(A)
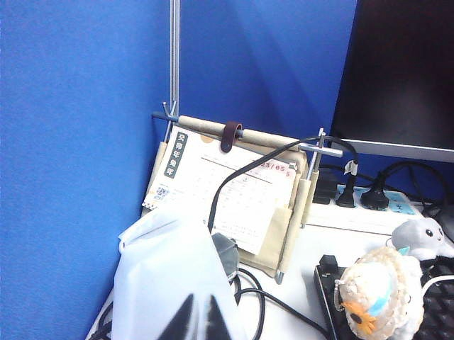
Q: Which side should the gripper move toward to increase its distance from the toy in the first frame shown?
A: Left.
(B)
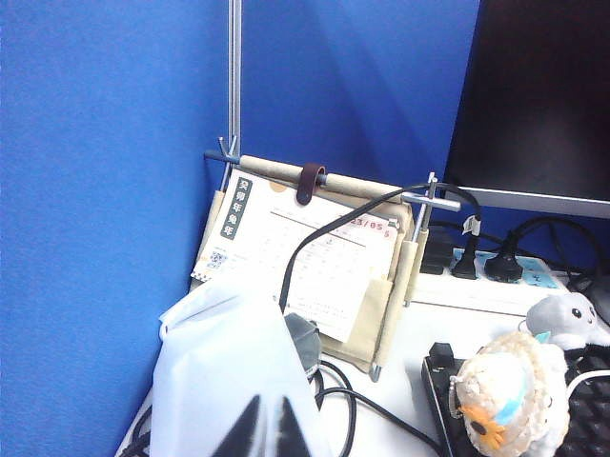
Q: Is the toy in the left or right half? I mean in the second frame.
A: Right.
